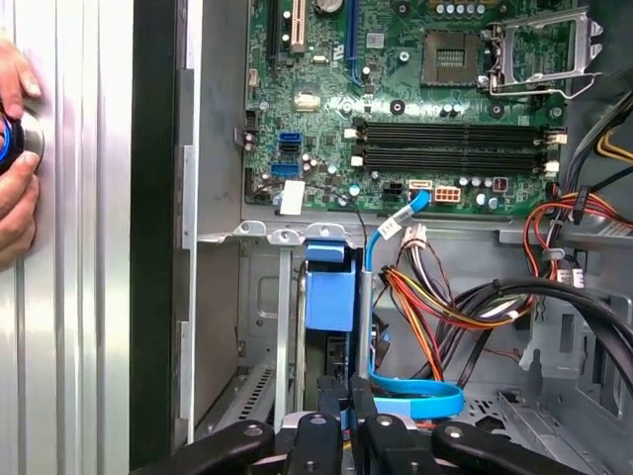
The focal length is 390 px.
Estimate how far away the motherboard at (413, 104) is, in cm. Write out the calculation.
Actual size ≈ 24.4 cm
Opposite edges: (246, 100), (564, 109)
Size in pixels = sqrt((564 - 246)^2 + (109 - 100)^2) = 318 px
Depth = focal length * actual size / size in pixels = 390 * 24.4 / 318 = 29.9 cm
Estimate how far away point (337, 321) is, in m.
0.17
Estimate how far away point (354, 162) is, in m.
0.29
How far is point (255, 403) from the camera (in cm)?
25.8
